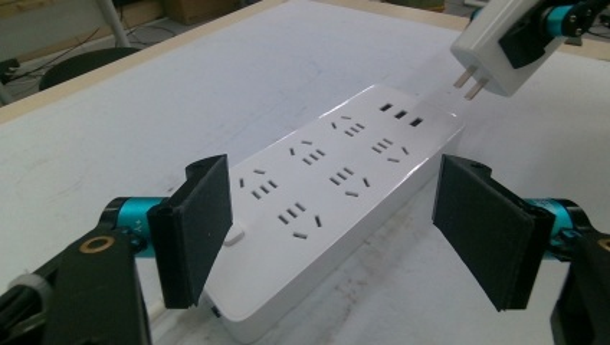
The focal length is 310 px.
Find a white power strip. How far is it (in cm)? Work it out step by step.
Pixel: (321, 187)
Endpoints: (271, 146), (360, 242)
Size in the image = sqrt((360 - 271)**2 + (242 - 146)**2) = 131 px
Actual size ~ 8.8 cm
Depth = focal length * actual size / size in the image = 310 * 8.8 / 131 = 20.8 cm
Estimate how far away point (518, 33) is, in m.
0.17
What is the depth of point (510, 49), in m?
0.18
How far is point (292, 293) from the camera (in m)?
0.16
